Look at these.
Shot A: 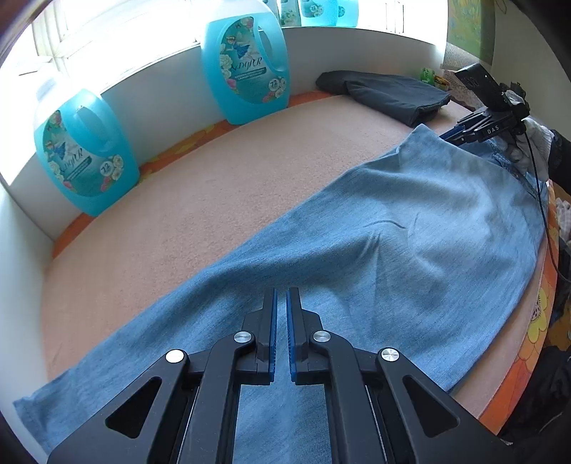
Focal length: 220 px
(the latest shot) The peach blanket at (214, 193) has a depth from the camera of 24.7 cm.
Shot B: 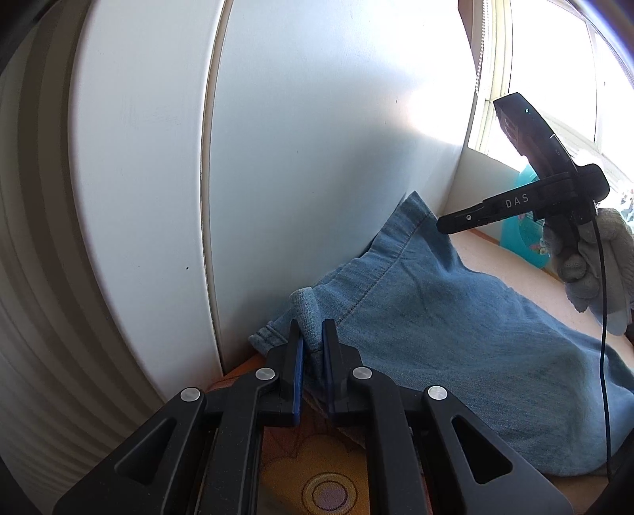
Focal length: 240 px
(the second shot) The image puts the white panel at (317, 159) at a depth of 10.5 cm.
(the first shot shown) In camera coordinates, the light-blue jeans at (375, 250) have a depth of 15.3 cm.
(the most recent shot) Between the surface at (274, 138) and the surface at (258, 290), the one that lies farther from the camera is the surface at (258, 290).
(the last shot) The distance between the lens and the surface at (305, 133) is 9.1 cm.
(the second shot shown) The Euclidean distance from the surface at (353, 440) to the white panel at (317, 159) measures 13.3 cm.
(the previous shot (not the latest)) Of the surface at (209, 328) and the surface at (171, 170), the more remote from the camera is the surface at (171, 170).
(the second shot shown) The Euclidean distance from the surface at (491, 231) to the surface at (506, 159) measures 84.3 cm.
